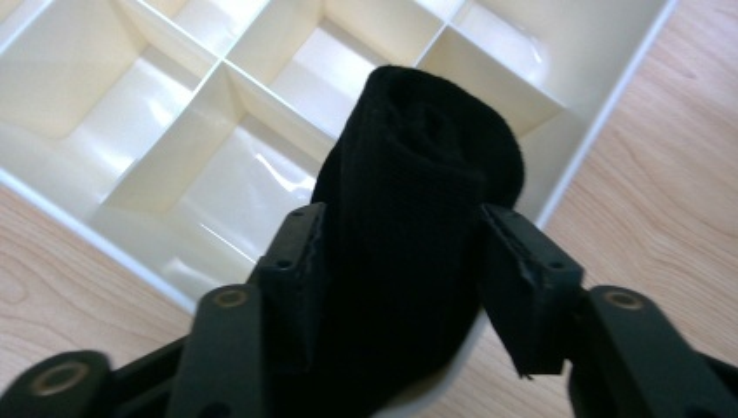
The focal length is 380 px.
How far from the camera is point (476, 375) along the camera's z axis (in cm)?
17.7

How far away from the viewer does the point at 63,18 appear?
5.34 inches

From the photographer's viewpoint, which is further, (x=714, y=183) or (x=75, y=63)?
(x=714, y=183)

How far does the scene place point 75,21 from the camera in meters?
0.140

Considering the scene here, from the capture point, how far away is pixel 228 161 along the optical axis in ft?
0.574

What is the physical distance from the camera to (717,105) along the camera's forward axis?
8.35 inches

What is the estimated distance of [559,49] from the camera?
0.629ft

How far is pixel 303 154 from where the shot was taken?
7.05 inches

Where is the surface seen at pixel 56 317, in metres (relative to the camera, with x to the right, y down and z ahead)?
(-0.133, 0.047, 0.161)

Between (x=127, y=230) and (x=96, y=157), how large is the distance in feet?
0.245

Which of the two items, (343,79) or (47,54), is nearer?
(47,54)

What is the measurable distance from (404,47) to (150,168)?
0.118m

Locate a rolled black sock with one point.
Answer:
(418, 218)

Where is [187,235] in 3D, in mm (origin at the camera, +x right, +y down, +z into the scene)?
(-81, 12, 168)

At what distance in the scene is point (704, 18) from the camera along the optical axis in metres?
0.219

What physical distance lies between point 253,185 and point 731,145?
0.851 feet

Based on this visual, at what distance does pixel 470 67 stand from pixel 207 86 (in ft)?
0.337

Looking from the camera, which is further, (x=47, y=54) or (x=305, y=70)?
(x=305, y=70)
